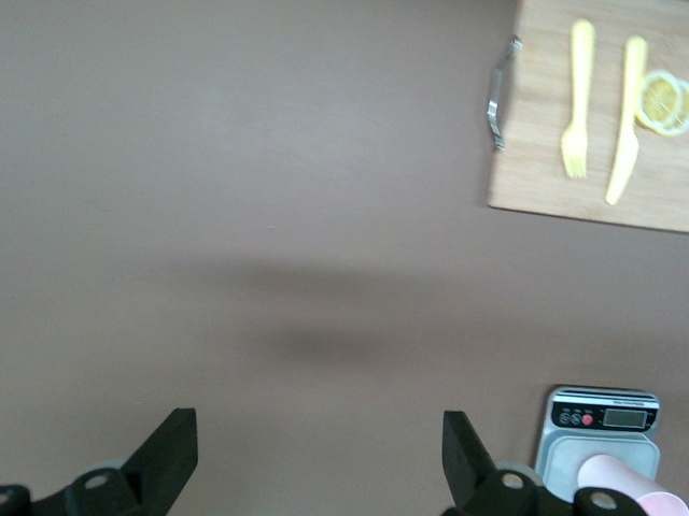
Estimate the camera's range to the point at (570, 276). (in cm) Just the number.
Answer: 49.1
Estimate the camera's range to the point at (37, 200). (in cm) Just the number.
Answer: 42.4
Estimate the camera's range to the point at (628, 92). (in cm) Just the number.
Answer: 45.5
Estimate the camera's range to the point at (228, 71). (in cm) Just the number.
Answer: 42.3
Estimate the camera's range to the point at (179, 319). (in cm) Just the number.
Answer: 45.5
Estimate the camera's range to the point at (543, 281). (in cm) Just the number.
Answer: 48.8
